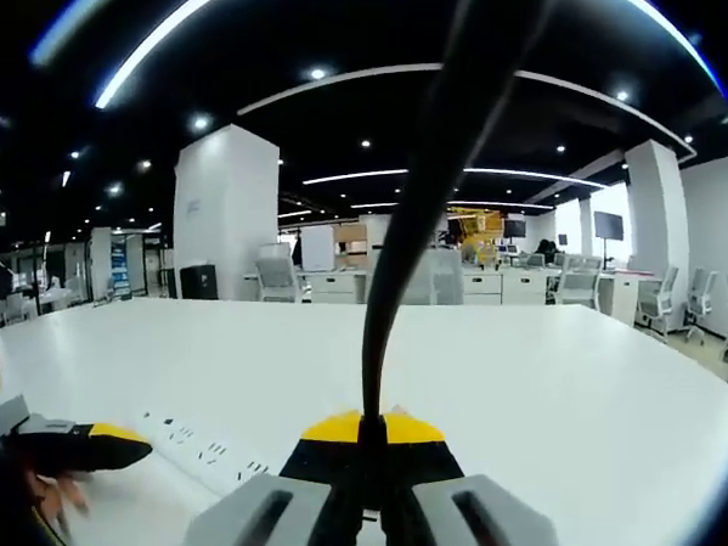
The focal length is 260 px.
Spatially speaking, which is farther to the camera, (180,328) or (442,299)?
(442,299)

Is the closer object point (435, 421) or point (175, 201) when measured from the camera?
point (435, 421)

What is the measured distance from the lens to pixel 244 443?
0.519ft

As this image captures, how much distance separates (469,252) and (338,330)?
6.475 feet

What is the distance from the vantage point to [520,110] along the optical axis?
2434 mm

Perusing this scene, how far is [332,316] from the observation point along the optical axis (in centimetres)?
60.3

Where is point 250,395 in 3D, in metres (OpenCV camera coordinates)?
(-0.125, 0.132, 0.238)

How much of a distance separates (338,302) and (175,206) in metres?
2.53

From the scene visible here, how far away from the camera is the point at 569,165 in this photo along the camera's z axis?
3.63 m

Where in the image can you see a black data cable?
[405, 223]

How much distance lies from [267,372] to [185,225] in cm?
312.5

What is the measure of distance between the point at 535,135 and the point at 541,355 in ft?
14.14

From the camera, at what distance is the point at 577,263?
1594 mm

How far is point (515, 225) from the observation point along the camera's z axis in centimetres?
425.0

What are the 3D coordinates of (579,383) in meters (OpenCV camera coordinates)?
(0.249, 0.123, 0.197)

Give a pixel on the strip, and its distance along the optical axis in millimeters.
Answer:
(204, 449), 140 millimeters

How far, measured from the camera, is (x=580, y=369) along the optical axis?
228mm

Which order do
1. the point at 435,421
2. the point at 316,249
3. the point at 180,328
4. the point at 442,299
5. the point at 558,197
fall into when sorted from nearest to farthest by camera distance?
the point at 435,421 → the point at 180,328 → the point at 442,299 → the point at 316,249 → the point at 558,197

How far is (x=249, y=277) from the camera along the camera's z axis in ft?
8.10
